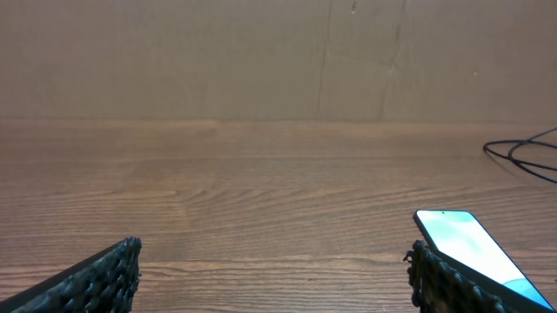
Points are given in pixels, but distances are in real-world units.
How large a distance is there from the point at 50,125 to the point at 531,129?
1040mm

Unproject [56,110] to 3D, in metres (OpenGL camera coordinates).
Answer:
(-0.467, 0.097, -0.586)

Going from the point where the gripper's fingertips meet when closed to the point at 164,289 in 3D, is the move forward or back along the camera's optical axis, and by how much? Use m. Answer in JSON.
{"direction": "forward", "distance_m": 0.168}

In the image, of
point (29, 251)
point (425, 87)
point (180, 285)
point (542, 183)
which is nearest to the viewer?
point (180, 285)

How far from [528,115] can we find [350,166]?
0.530 meters

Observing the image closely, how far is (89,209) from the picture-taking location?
353 mm

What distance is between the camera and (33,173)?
415 mm

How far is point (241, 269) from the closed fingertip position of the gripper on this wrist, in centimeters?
21.1

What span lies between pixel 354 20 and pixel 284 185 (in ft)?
1.188

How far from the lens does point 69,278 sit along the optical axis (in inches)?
2.62

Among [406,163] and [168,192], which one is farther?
[406,163]

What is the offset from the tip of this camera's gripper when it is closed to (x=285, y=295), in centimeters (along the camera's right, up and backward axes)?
(0.7, -9.6, -16.9)

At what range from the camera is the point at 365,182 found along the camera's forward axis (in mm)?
432

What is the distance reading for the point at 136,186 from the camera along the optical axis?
398 mm

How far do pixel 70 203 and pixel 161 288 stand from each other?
7.71 inches

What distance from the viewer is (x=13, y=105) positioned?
57.5cm

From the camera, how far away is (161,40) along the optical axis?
53.8 cm

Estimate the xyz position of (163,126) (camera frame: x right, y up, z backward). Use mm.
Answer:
(-237, 63, -576)

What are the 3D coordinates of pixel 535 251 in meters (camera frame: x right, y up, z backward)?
(0.297, -0.110, -0.324)

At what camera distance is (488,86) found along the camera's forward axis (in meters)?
0.627

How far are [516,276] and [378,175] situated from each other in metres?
0.209

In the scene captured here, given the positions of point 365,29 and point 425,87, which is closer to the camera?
point 365,29

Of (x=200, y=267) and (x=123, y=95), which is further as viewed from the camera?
(x=123, y=95)

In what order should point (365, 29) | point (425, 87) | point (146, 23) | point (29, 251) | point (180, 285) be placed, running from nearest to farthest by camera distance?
point (180, 285)
point (29, 251)
point (146, 23)
point (365, 29)
point (425, 87)

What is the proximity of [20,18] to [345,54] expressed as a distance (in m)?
0.605

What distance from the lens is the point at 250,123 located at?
0.602m

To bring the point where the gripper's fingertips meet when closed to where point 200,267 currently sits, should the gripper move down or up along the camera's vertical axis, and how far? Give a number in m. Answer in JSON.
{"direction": "down", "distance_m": 0.079}
